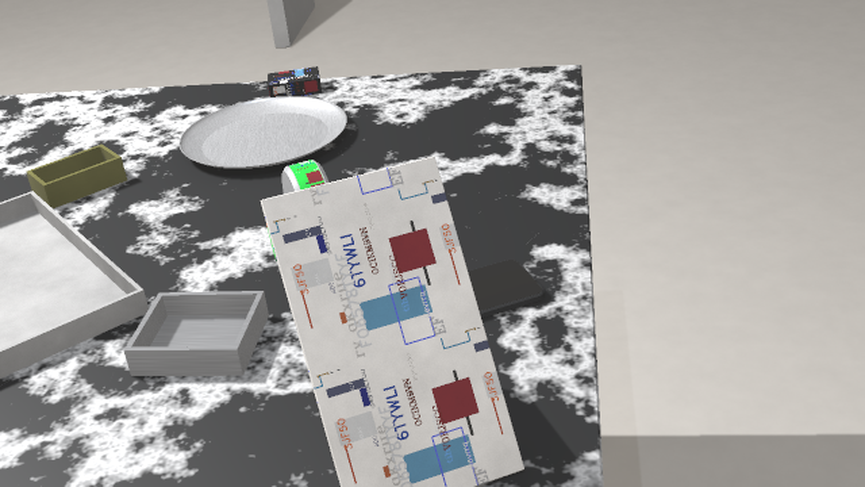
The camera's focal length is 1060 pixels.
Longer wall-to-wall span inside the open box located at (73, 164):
8.6 cm
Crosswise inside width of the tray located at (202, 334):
8.0 cm
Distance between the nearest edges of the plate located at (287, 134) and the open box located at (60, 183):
7.1 cm
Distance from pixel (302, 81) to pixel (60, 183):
36.6 cm
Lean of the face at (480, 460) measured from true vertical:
33 degrees
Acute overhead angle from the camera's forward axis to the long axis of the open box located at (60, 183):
54 degrees
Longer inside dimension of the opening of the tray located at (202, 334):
9.1 cm
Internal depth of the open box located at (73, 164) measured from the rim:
2.6 cm
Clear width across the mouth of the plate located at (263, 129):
20.7 cm
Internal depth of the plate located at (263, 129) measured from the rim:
1.2 cm
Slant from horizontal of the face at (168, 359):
90 degrees
